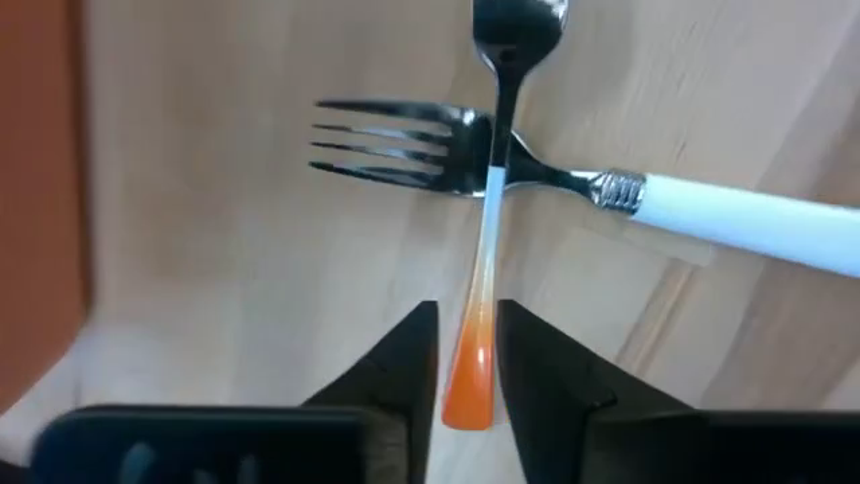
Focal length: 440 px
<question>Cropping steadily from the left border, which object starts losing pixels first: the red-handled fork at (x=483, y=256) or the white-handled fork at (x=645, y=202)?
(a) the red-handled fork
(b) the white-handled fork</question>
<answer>(a) the red-handled fork</answer>
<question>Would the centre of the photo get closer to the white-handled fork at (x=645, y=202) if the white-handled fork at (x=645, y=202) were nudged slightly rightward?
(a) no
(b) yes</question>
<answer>(a) no</answer>
